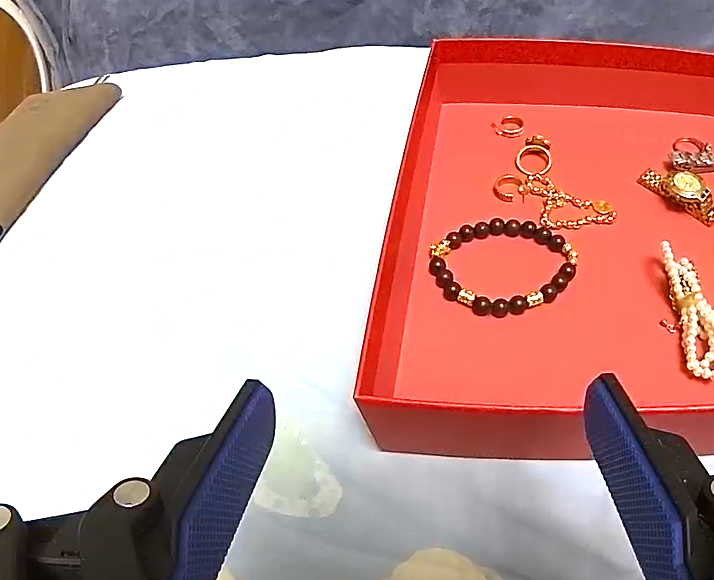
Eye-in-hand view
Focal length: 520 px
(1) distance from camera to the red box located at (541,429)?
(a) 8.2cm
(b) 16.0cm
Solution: b
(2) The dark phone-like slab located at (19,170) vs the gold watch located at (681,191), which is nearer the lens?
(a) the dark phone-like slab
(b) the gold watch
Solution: b
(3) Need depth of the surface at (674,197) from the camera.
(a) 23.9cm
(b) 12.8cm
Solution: a
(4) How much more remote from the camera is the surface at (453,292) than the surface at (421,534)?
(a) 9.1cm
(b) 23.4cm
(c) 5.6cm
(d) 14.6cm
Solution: c
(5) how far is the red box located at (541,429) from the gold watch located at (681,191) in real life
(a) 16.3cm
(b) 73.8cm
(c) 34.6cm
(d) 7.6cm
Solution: a
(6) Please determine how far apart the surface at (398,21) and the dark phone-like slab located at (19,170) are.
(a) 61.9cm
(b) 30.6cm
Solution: a
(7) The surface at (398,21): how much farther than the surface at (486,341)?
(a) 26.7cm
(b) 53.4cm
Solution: b
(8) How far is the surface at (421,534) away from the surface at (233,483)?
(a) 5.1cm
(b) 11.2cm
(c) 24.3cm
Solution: b
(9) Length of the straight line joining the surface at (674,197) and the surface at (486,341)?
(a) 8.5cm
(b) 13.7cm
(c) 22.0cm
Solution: b
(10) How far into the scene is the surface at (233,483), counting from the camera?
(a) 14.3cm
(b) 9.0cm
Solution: b
